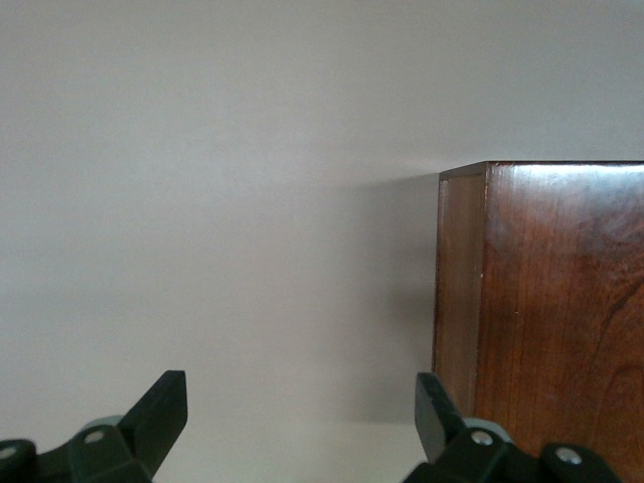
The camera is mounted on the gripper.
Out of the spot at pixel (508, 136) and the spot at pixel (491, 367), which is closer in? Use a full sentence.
In the comparison between the spot at pixel (508, 136) and the spot at pixel (491, 367), the closer to the camera is the spot at pixel (491, 367).
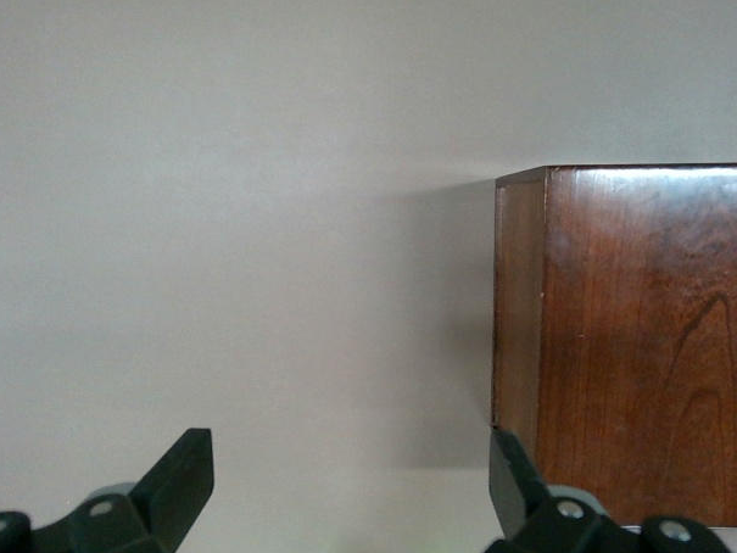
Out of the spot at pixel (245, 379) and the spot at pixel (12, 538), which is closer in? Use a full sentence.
In the comparison between the spot at pixel (245, 379) and the spot at pixel (12, 538), the closer to the camera is the spot at pixel (12, 538).
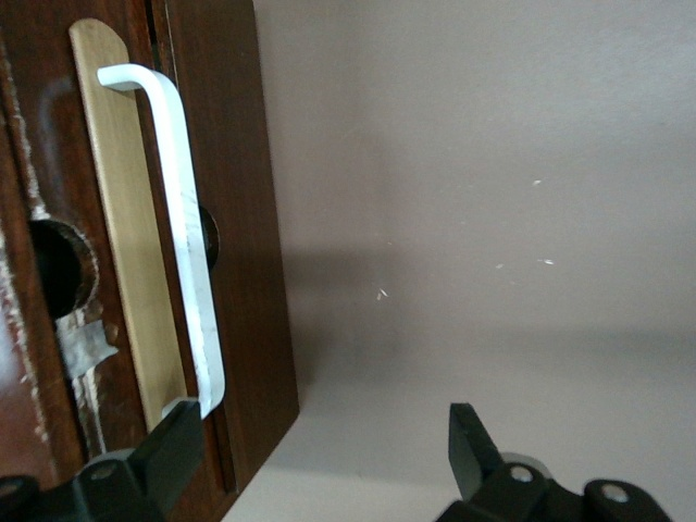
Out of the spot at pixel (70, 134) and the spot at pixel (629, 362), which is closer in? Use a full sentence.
In the comparison between the spot at pixel (70, 134) and the spot at pixel (629, 362), the closer to the camera is the spot at pixel (70, 134).
